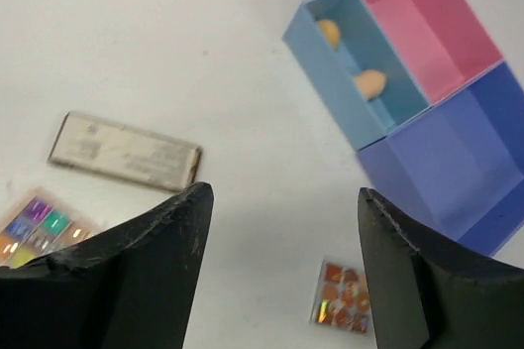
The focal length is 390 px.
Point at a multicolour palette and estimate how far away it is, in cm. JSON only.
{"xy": [341, 305], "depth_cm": 41.1}
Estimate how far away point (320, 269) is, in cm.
41.7
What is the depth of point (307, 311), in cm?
40.1
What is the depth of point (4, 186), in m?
0.337
